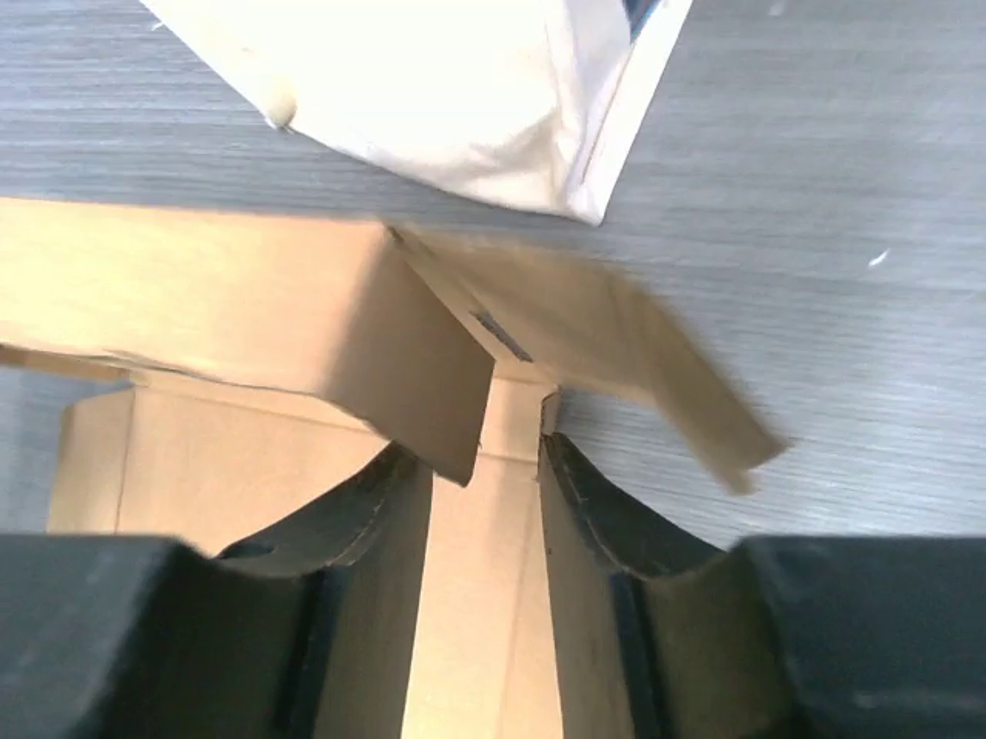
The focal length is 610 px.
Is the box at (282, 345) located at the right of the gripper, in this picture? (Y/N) N.
